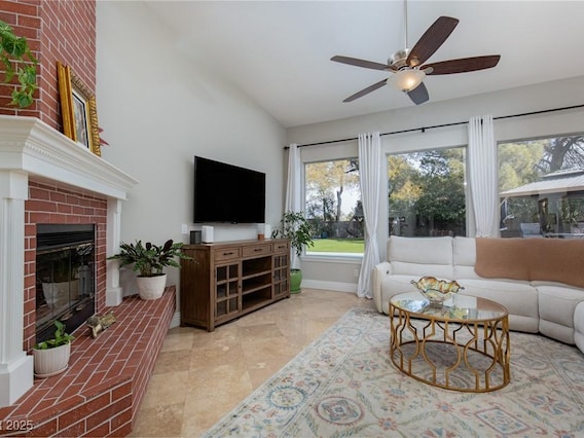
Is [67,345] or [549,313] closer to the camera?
[67,345]

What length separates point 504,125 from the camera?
3525 millimetres

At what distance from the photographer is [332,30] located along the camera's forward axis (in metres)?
2.66

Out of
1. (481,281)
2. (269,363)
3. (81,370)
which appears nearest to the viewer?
(81,370)

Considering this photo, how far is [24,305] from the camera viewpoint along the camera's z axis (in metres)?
1.35

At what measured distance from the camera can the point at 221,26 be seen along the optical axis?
108 inches

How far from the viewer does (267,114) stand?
4.62 metres

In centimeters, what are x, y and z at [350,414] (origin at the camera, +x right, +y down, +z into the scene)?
(33, 110, 155)

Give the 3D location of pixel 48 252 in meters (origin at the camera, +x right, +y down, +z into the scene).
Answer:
(-1.37, 0.19, 1.63)

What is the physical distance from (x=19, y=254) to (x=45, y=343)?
47cm

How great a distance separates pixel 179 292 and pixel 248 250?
2.82 feet

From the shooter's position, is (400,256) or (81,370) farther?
(400,256)

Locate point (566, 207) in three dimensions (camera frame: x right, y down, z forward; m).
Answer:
(3.41, -0.15, 3.29)

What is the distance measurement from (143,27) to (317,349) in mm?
3404

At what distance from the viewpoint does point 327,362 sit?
2.15m

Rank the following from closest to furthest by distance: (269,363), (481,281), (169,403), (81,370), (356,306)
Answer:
1. (81,370)
2. (169,403)
3. (269,363)
4. (481,281)
5. (356,306)

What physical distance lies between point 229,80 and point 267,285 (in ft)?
9.19

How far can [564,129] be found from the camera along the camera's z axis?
10.6 ft

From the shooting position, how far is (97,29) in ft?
7.70

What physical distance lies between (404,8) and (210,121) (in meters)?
2.37

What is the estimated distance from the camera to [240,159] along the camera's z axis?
13.2 feet

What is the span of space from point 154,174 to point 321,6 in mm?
2181

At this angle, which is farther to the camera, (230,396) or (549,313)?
(549,313)
